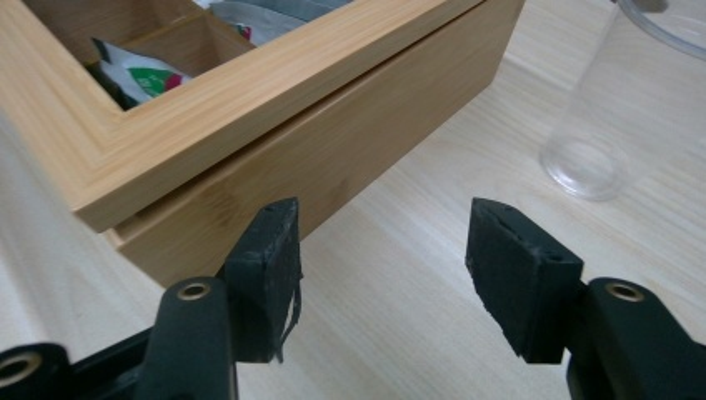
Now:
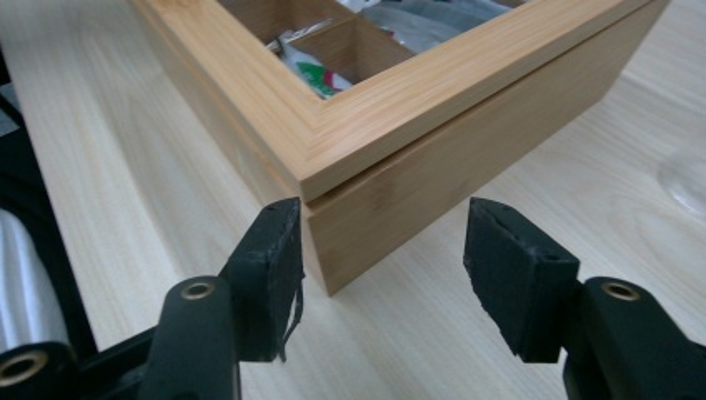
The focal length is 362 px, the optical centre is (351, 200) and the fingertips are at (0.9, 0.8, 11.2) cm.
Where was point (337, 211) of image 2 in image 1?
[162, 234]
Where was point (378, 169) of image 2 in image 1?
[204, 183]
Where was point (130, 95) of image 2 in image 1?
out of view
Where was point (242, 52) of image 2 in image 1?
[37, 60]
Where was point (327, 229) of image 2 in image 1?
[157, 254]
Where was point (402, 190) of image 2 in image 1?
[252, 201]
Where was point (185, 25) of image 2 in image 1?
out of view
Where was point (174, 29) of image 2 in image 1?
out of view
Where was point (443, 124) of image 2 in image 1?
[275, 128]
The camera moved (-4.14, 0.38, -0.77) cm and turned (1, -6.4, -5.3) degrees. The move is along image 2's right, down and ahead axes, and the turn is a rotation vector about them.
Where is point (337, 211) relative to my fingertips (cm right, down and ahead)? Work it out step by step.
In image 1: (162, 234)
Lens distortion: small
With the camera's turn undone = (162, 234) rotated by (-1, 6.4, 5.3) degrees = (208, 224)
Parallax in x = 208 - 337 = -129 px
Pixels from centre = 208 - 351 = -143 px
Depth = (focal length * move right - pixels from centre * move ahead) / parallax = (362 * (-4.14) - (-143) * (-0.77)) / (-129) = (-1498.68 - 110.11) / (-129) = -1608.79 / (-129) = 12.5 cm
Right of the camera = (x - centre x) * depth / focal length = (337 - 351) * 12.5 / 362 = -0.5 cm
Down from the camera = (y - centre y) * depth / focal length = (211 - 200) * 12.5 / 362 = 0.4 cm
From the fingertips = (right, down, depth) - fingertips = (-0.5, 0.4, 12.5) - (0.9, 0.8, 11.2) = (-1.4, -0.4, 1.3) cm
Between the fingers? maybe
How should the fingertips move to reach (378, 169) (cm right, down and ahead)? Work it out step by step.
In image 1: (204, 183)
Lens distortion: small
With the camera's turn undone = (204, 183) rotated by (-1, 6.4, 5.3) degrees = (251, 179)
Parallax in x = 251 - 378 = -127 px
Pixels from centre = 251 - 351 = -100 px
Depth = (focal length * move right - pixels from centre * move ahead) / parallax = (362 * (-4.14) - (-100) * (-0.77)) / (-127) = (-1498.68 - 77) / (-127) = -1575.68 / (-127) = 12.4 cm
Right of the camera = (x - centre x) * depth / focal length = (378 - 351) * 12.4 / 362 = 0.9 cm
Down from the camera = (y - centre y) * depth / focal length = (169 - 200) * 12.4 / 362 = -1.1 cm
From the fingertips = (right, down, depth) - fingertips = (0.9, -1.1, 12.4) - (0.9, 0.8, 11.2) = (0.0, -1.9, 1.2) cm
Between the fingers? no
